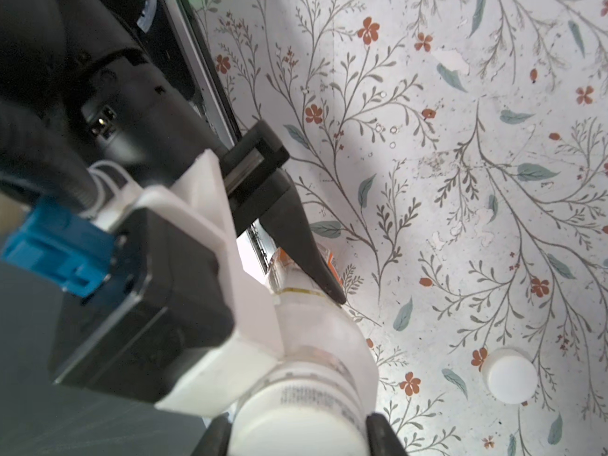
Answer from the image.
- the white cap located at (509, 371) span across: 3.9 cm
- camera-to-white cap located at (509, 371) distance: 25.7 cm
